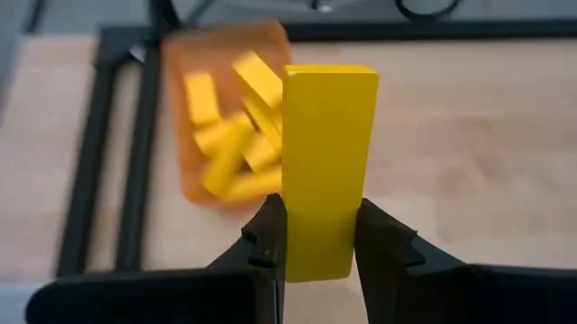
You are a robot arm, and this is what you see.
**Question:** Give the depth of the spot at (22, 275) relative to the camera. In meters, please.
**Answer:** ~0.282 m

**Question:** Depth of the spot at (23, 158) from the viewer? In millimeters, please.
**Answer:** ~326 mm

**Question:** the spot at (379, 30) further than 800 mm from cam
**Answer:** no

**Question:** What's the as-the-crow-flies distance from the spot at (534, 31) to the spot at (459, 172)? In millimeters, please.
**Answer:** ~232 mm

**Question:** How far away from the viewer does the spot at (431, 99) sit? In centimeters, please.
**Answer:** ~36.0 cm

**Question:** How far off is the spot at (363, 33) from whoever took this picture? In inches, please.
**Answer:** ~14.8 in

